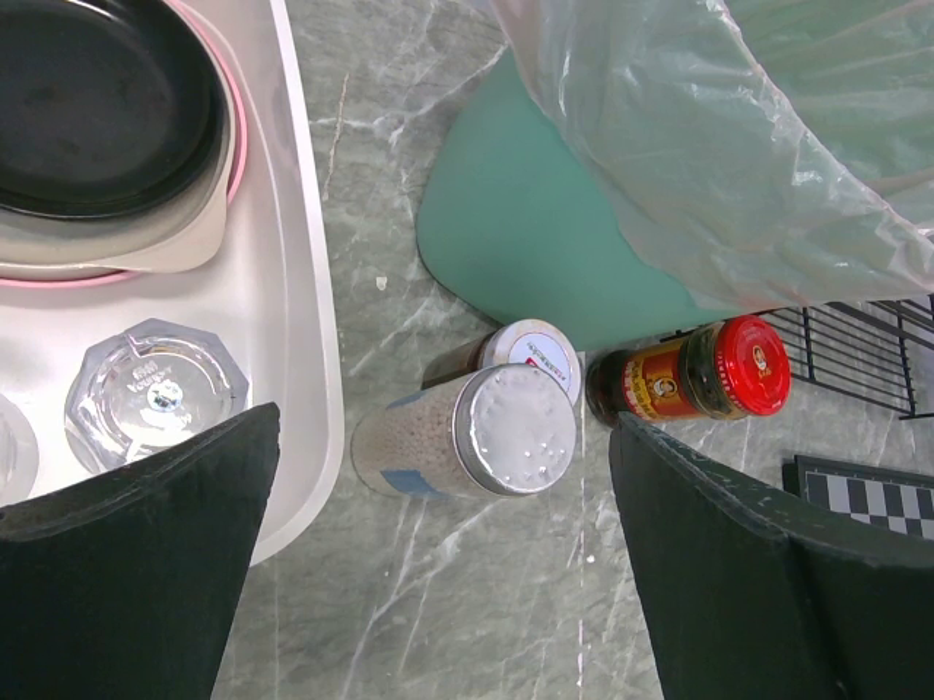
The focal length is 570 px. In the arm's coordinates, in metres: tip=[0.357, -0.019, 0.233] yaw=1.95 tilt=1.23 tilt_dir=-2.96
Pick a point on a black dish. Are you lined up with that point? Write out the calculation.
Black dish: at (111, 94)
Going straight down, the gripper lands at: (296, 468)
Offset right in the picture: about -0.113 m
Offset up in the picture: about 0.190 m
Picture right, in the arm's axes = (cos(yaw), sin(yaw)) = (cos(1.95), sin(1.95)) = (-0.370, 0.929)
Picture up, in the arm's axes = (-sin(yaw), cos(yaw)) = (-0.929, -0.370)
Move = offset right * picture right + offset up * picture up = -0.113 * (-0.370, 0.929) + 0.190 * (-0.929, -0.370) = (-0.135, -0.175) m
Goal = tip + move = (0.357, -0.019) + (-0.135, -0.175) = (0.222, -0.194) m
Length of the move = sqrt((-0.135)^2 + (-0.175)^2) = 0.221 m
Lined up (within 0.02 m)? 0.221 >= 0.02, so no
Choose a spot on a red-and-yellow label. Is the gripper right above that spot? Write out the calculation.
Red-and-yellow label: at (653, 390)
Going straight down, the gripper lands at: (296, 468)
Offset right in the picture: about 0.241 m
Offset up in the picture: about 0.069 m
Picture right, in the arm's axes = (cos(yaw), sin(yaw)) = (cos(1.95), sin(1.95)) = (-0.370, 0.929)
Picture up, in the arm's axes = (-sin(yaw), cos(yaw)) = (-0.929, -0.370)
Move = offset right * picture right + offset up * picture up = 0.241 * (-0.370, 0.929) + 0.069 * (-0.929, -0.370) = (-0.153, 0.198) m
Goal = tip + move = (0.357, -0.019) + (-0.153, 0.198) = (0.204, 0.179) m
Length of the move = sqrt((-0.153)^2 + 0.198^2) = 0.250 m
Lined up (within 0.02 m)? 0.250 >= 0.02, so no
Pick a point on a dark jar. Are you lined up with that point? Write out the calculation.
Dark jar: at (727, 371)
Going straight down, the gripper lands at: (296, 468)
Offset right in the picture: about 0.238 m
Offset up in the picture: about 0.068 m
Picture right, in the arm's axes = (cos(yaw), sin(yaw)) = (cos(1.95), sin(1.95)) = (-0.370, 0.929)
Picture up, in the arm's axes = (-sin(yaw), cos(yaw)) = (-0.929, -0.370)
Move = offset right * picture right + offset up * picture up = 0.238 * (-0.370, 0.929) + 0.068 * (-0.929, -0.370) = (-0.151, 0.196) m
Goal = tip + move = (0.357, -0.019) + (-0.151, 0.196) = (0.206, 0.177) m
Length of the move = sqrt((-0.151)^2 + 0.196^2) = 0.247 m
Lined up (within 0.02 m)? 0.247 >= 0.02, so no
